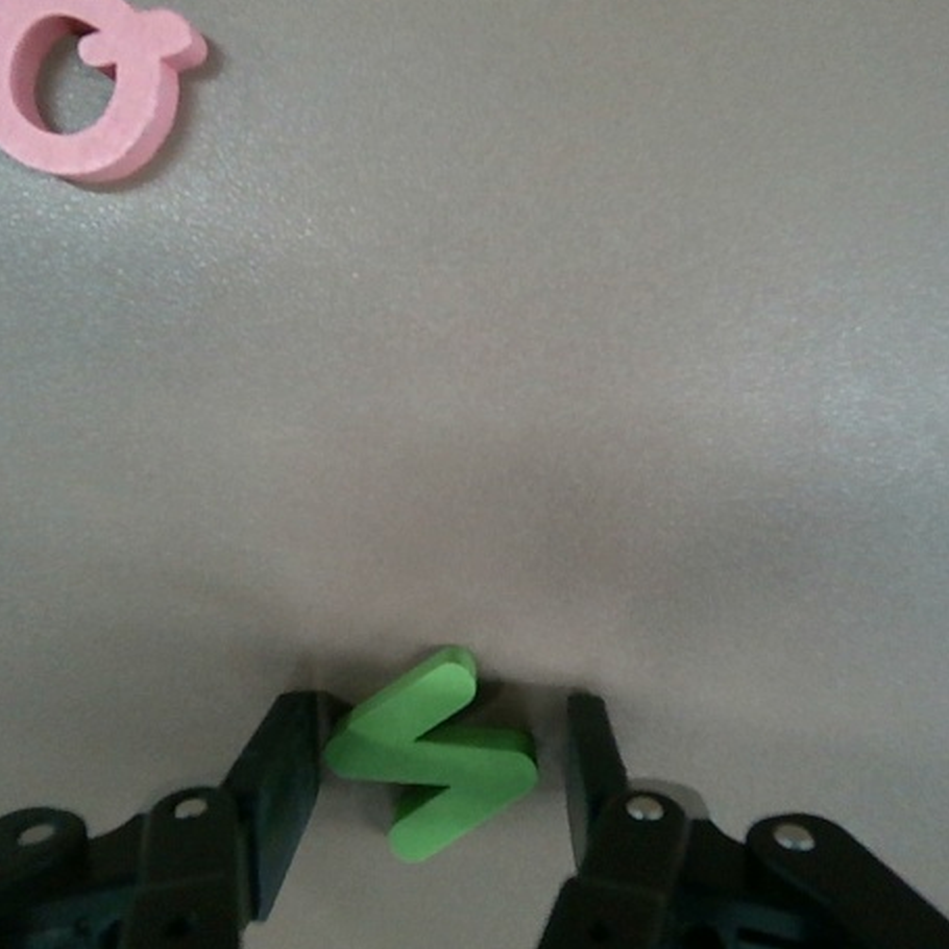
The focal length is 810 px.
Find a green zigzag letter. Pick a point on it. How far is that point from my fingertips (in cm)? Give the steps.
Where the fingertips would meet: pixel (439, 767), depth ≈ 16.4 cm
Green zigzag letter: pixel (432, 756), depth ≈ 14.8 cm
Forward = object depth - fingertip depth = 14.8 - 16.4 = -1.6 cm
Right of the fingertips ≈ 0.0 cm
Down from the fingertips ≈ -0.8 cm
Distance = √(forward² + right² + down²) = √((-1.6)² + 0.0² + (-0.8)²) = 1.8 cm
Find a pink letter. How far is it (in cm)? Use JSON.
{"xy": [74, 74], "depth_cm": 13.9}
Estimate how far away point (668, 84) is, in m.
0.141
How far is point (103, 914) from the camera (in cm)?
10.4
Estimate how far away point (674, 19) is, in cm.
14.0
